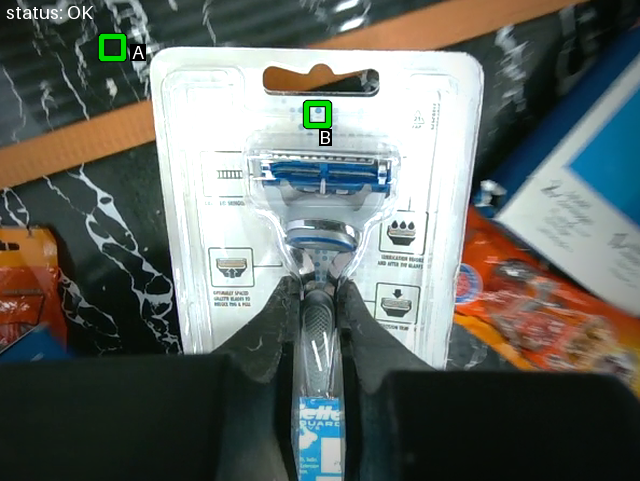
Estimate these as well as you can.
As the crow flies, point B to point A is 17.1 cm.
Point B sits 13.0 cm from the camera.
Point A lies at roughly 23.5 cm from the camera.
